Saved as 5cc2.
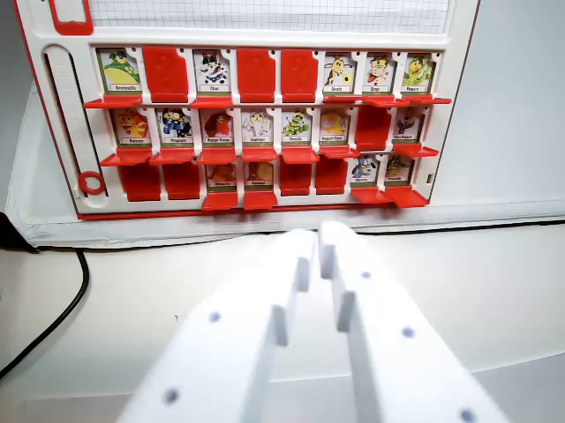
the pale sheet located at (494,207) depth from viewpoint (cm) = 31.1
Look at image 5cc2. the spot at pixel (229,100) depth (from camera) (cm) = 23.2
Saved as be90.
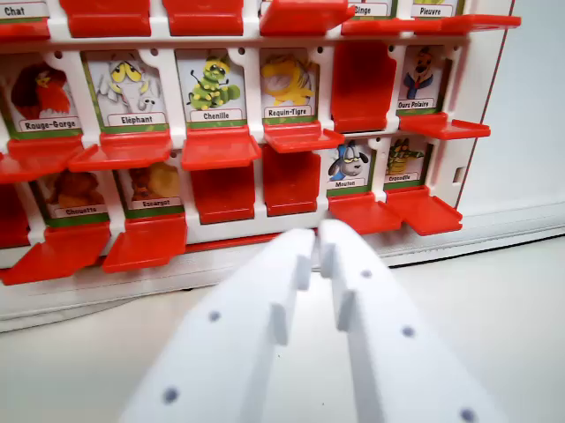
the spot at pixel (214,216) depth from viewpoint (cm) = 14.6
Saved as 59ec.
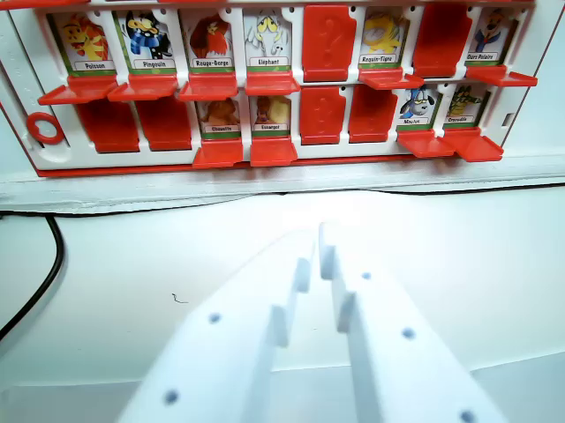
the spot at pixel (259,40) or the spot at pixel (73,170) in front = spot at pixel (259,40)
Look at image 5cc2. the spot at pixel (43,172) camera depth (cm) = 28.1
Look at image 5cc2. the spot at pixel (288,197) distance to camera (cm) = 27.4
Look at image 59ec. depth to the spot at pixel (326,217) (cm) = 22.9
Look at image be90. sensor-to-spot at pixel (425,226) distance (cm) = 14.3
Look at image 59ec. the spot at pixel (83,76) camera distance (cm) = 17.1
